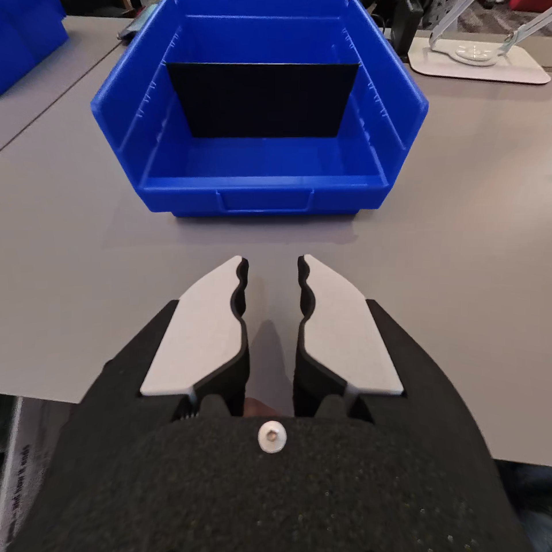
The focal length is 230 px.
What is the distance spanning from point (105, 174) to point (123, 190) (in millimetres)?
38

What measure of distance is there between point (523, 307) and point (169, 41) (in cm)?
42.7

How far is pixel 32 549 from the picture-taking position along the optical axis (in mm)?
38

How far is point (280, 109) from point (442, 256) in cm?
23.4

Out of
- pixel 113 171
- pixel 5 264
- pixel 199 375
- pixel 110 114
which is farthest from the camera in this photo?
pixel 113 171

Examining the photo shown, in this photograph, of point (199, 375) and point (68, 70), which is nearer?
point (199, 375)

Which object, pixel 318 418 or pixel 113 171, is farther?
pixel 113 171

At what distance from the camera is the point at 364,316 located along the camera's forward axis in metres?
0.09

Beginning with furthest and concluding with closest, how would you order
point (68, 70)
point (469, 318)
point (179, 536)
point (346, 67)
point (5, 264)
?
1. point (68, 70)
2. point (346, 67)
3. point (5, 264)
4. point (469, 318)
5. point (179, 536)

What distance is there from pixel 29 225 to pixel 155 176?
5.75 inches

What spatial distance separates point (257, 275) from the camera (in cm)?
20.4

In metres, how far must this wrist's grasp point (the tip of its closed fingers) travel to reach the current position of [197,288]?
0.06

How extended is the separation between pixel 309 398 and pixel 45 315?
21.3 cm

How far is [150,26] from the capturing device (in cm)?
21.0

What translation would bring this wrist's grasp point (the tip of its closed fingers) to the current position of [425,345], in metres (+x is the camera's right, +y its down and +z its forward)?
(0.115, 0.062, 0.032)

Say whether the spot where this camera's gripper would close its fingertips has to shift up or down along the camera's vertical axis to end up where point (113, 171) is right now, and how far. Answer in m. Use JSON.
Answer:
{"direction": "up", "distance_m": 0.111}

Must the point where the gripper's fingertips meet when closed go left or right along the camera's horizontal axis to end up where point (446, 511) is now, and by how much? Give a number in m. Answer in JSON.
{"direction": "right", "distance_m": 0.031}

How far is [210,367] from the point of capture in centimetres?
6.7

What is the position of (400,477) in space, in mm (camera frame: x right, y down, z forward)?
(23, 38, 43)

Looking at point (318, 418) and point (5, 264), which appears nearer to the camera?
point (318, 418)

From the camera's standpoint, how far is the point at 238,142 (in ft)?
0.96

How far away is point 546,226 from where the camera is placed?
234 millimetres

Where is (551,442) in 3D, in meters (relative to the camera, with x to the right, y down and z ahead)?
(0.173, 0.105, 0.146)

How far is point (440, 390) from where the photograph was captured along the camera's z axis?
6.2 cm

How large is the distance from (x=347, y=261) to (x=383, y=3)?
235.7 centimetres

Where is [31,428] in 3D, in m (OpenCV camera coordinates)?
(-0.294, 0.184, 0.279)

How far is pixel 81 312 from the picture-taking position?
0.18m
